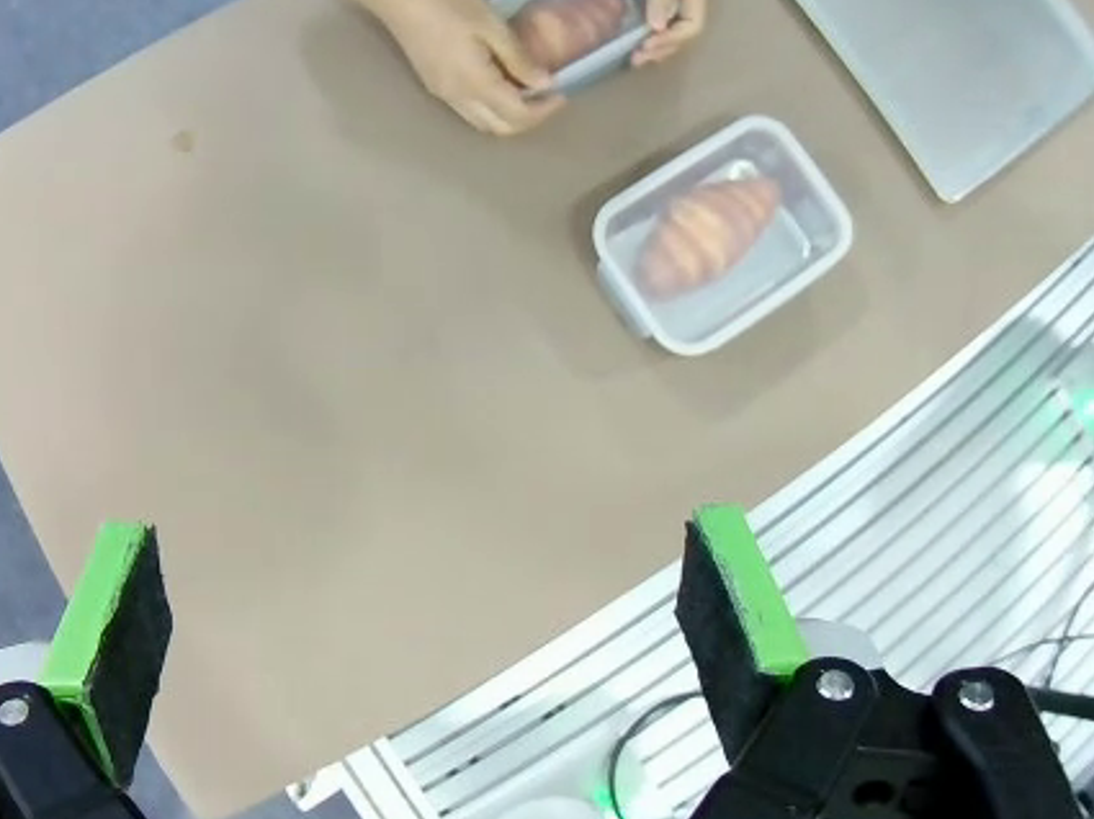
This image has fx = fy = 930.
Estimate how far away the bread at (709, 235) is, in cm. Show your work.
Physical size ≈ 7.1 cm
Opposite edges: (687, 191), (727, 271)
Apparent size = √((727 - 687)² + (271 - 191)²) = 89 px
Distance = focal length · physical size / apparent size = 930 · 7.1 / 89 = 74.2 cm
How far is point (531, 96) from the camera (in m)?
0.716
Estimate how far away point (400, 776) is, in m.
0.763
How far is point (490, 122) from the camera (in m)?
0.710
